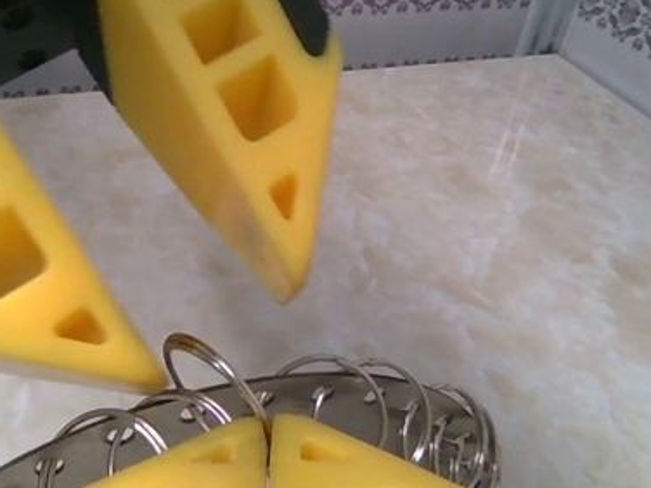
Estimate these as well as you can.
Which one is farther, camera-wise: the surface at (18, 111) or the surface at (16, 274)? The surface at (18, 111) is further.
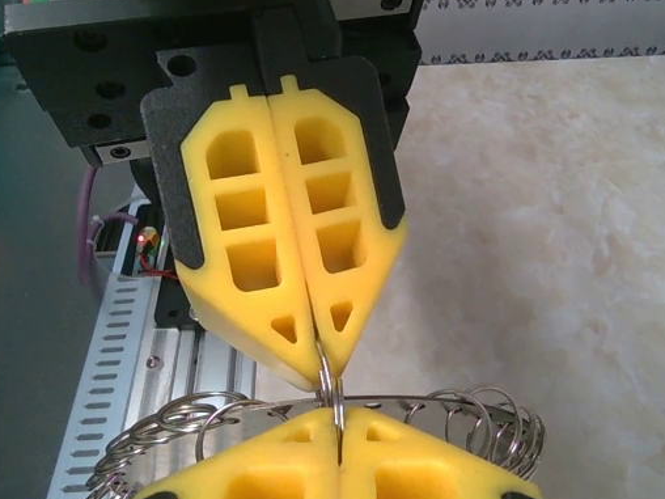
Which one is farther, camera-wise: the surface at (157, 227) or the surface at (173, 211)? The surface at (157, 227) is further.
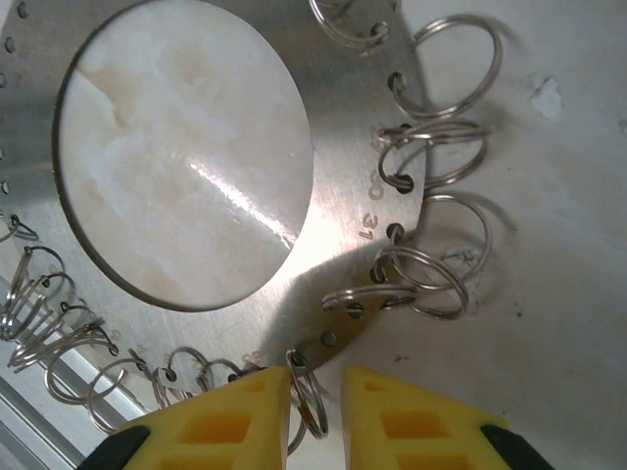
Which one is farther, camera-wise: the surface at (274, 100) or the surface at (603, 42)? The surface at (274, 100) is further.
